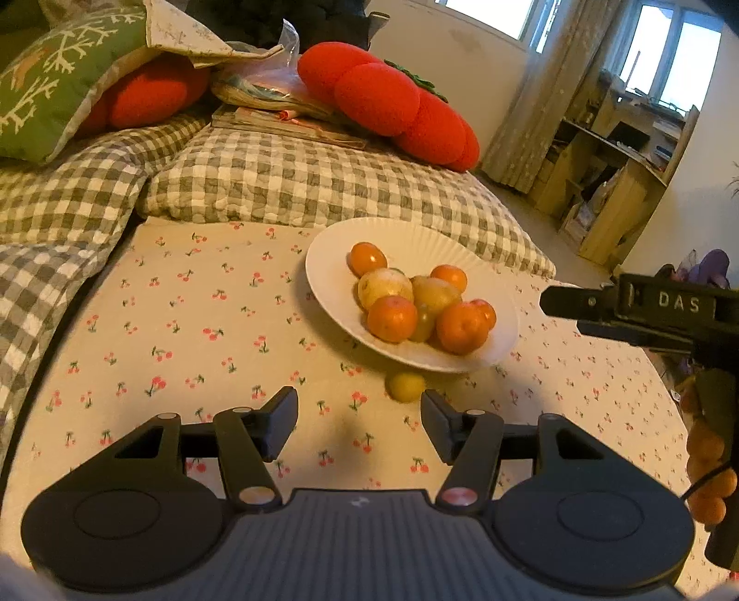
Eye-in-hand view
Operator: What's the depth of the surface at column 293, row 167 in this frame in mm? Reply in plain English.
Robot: The distance from the camera to the surface at column 293, row 167 is 381 millimetres.
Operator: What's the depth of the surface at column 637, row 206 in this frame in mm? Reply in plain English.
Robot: The distance from the camera to the surface at column 637, row 206 is 1472 millimetres.
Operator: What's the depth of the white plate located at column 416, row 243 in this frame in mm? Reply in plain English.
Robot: The distance from the camera to the white plate located at column 416, row 243 is 384 millimetres.
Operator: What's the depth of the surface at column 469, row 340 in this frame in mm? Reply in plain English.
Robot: The distance from the camera to the surface at column 469, row 340 is 259 millimetres.
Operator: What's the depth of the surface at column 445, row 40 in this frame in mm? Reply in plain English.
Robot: The distance from the camera to the surface at column 445, row 40 is 1649 millimetres.
